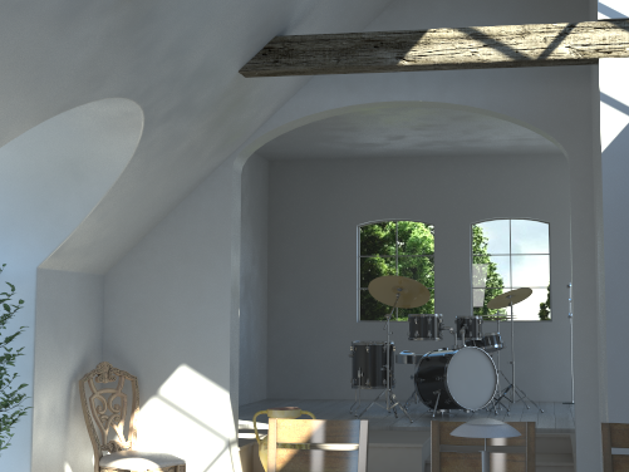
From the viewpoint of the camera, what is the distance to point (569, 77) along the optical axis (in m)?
8.18

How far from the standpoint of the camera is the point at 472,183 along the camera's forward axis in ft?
44.0

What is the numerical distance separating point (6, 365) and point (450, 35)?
145 inches

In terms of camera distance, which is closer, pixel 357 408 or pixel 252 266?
pixel 357 408

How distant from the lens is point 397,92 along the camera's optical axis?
27.7 ft

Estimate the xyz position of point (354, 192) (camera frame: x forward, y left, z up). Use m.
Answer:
(13.71, -0.50, 0.54)

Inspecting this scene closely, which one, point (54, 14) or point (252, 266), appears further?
point (252, 266)

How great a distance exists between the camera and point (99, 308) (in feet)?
28.6

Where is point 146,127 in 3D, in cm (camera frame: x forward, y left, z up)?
(705, 106, 69)

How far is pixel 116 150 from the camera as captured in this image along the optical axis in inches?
285

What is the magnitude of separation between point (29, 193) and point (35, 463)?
5.94 feet

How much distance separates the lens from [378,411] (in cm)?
1175

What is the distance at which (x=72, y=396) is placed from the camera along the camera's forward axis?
820cm

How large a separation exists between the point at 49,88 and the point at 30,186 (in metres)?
1.92

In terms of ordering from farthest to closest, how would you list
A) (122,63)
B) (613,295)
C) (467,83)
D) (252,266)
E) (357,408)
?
(252,266) > (357,408) > (467,83) > (613,295) > (122,63)

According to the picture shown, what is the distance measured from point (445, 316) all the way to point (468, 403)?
2.53 metres

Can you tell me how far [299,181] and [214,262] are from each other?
17.5ft

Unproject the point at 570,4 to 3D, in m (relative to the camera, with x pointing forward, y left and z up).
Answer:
(8.22, -1.92, 1.74)

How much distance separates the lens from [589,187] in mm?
8088

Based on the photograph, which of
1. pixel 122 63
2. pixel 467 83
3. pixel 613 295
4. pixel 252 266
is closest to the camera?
pixel 122 63

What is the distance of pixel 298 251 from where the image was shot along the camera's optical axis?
13.8 m

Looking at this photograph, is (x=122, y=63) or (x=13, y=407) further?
(x=13, y=407)

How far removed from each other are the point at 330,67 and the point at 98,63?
1.85 meters
